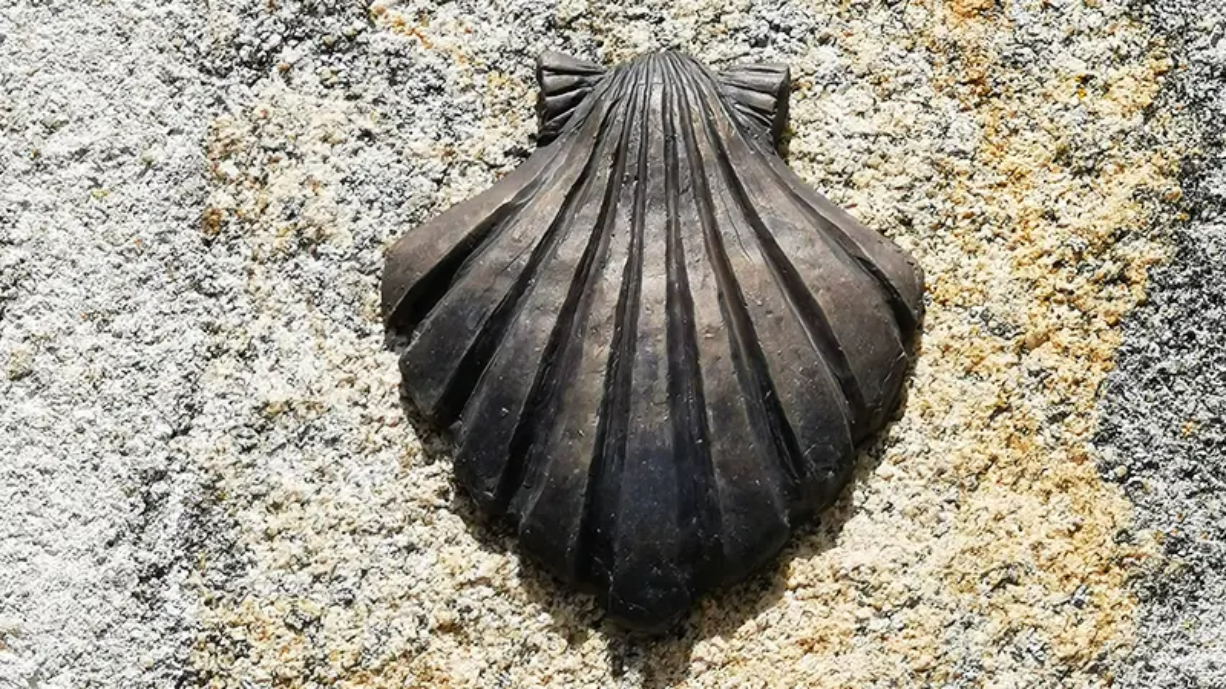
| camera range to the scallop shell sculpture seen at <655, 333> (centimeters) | 60.3 |
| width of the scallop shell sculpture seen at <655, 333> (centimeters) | 12.8 |
